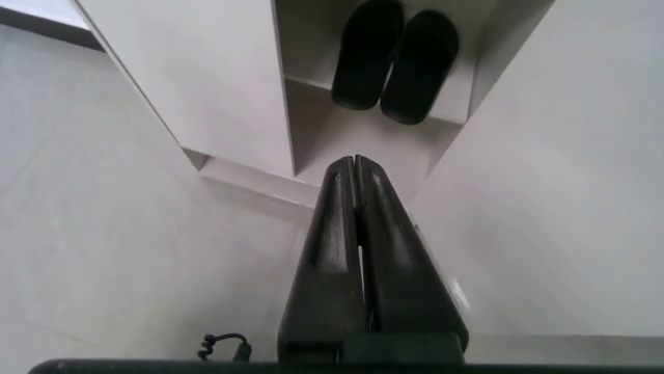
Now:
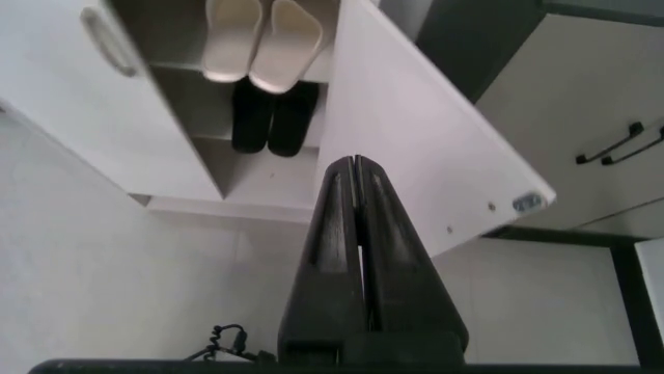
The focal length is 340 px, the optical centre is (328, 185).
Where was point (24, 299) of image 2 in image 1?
[47, 247]
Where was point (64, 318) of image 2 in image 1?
[82, 280]
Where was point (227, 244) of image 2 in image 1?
[284, 236]
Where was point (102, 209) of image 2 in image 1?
[152, 164]
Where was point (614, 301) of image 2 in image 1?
out of view
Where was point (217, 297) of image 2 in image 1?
[258, 299]
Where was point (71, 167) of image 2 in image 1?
[132, 113]
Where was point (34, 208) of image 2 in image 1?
[85, 149]
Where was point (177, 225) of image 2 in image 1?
[231, 200]
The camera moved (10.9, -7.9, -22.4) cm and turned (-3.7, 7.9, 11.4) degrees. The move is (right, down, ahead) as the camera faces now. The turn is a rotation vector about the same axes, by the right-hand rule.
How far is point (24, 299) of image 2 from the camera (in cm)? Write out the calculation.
In image 1: (47, 247)
Lens distortion: small
With the camera's turn undone = (47, 247) rotated by (3.7, -7.9, -11.4) degrees = (-18, 297)
Disparity in x = -18 - 24 = -42 px
Pixels from centre = -18 - 328 = -346 px
Depth = (focal length · move right - pixels from centre · move ahead) / disparity = (340 · 10.9 - (-346) · (-22.4)) / (-42) = (3706 - 7750.4) / (-42) = -4044.4 / (-42) = 96.3 cm
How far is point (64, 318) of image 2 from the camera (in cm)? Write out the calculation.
In image 1: (82, 280)
Lens distortion: small
With the camera's turn undone = (82, 280) rotated by (3.7, -7.9, -11.4) degrees = (34, 322)
Disparity in x = 34 - 64 = -30 px
Pixels from centre = 34 - 328 = -294 px
Depth = (focal length · move right - pixels from centre · move ahead) / disparity = (340 · 10.9 - (-294) · (-22.4)) / (-30) = (3706 - 6585.6) / (-30) = -2879.6 / (-30) = 96.0 cm
